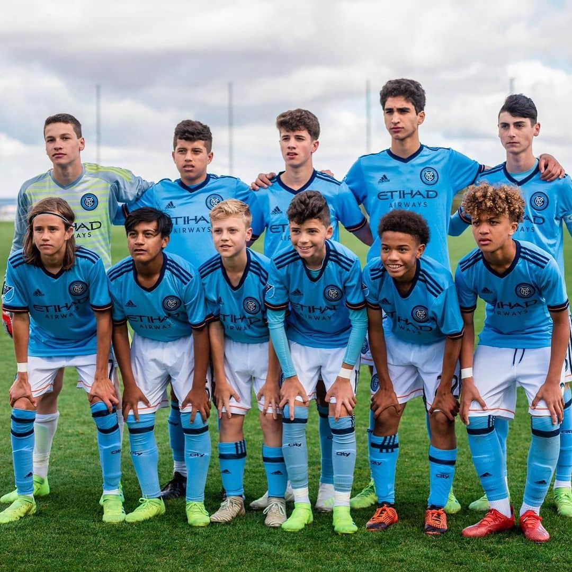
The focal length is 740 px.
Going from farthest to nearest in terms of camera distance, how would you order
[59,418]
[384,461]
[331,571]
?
[59,418]
[384,461]
[331,571]

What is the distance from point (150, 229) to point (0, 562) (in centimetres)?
183

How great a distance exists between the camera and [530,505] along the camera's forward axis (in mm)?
3998

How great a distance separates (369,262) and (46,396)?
7.26ft

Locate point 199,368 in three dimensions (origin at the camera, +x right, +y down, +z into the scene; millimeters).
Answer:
(-487, 463, 4184)

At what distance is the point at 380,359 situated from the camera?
4074 mm

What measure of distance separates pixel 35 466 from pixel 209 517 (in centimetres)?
127

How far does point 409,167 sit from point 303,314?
1120mm

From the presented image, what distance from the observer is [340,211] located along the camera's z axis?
14.7 ft

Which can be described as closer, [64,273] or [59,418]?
[64,273]

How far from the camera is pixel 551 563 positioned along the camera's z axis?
11.7ft

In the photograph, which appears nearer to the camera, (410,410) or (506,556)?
(506,556)

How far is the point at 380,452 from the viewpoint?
414cm

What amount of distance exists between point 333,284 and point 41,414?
2108mm

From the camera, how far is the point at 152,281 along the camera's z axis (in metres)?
4.14

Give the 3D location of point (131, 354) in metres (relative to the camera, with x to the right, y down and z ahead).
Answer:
(-0.91, 0.40, 4.36)

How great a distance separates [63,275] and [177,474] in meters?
1.55

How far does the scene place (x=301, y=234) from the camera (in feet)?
12.8

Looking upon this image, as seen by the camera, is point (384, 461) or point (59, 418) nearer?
point (384, 461)

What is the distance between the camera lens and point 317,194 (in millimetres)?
3961

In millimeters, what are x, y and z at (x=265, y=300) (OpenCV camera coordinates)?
(-115, 77, 4086)

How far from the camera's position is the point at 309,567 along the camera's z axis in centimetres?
354

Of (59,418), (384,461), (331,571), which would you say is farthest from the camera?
(59,418)
